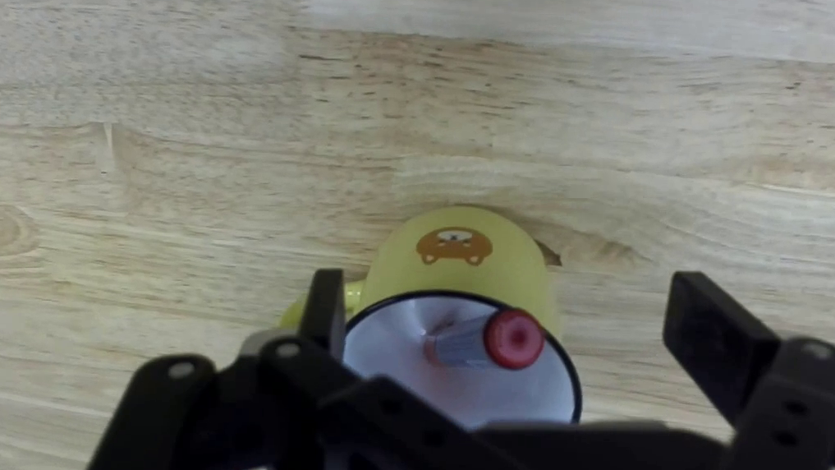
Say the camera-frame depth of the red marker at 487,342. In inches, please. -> It's 7.3 in away.
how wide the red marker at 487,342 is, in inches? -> Looks like 0.6 in.
